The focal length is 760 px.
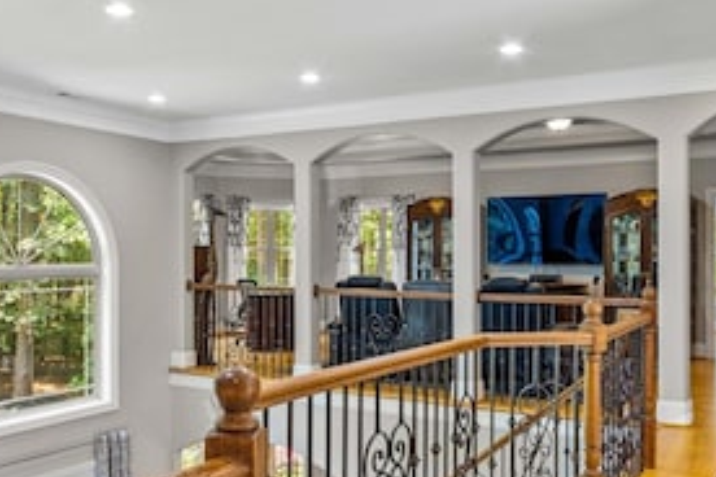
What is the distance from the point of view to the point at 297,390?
1.92 metres

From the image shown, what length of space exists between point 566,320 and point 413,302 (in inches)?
58.5

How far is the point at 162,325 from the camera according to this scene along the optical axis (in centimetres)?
783

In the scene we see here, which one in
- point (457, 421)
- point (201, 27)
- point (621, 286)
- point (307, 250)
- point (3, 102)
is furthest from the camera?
point (621, 286)

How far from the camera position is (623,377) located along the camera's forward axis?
13.8 feet

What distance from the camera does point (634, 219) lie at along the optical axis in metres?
9.21

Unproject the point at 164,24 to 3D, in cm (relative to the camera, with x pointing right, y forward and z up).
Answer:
(-117, 460, 129)

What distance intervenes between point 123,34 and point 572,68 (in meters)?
3.19

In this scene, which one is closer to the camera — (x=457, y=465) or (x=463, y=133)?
(x=457, y=465)

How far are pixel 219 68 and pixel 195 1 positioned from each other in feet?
4.93

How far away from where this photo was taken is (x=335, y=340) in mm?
7389

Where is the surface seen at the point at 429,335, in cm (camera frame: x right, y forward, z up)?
(65, 704, -91)

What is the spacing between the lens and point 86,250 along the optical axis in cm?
717

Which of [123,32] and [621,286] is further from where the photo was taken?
[621,286]

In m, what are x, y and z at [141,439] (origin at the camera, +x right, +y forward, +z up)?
(-2.15, 7.43, -2.00)

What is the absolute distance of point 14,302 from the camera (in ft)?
21.4

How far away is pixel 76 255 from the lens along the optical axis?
7.07 metres

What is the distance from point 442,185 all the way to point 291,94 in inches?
184

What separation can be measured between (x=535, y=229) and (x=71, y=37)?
22.2 ft

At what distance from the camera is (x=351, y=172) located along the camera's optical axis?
37.5 feet

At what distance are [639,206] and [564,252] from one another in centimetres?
115

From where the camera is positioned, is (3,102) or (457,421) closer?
(457,421)

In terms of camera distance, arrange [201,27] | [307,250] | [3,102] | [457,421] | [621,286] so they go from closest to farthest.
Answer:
[457,421]
[201,27]
[3,102]
[307,250]
[621,286]
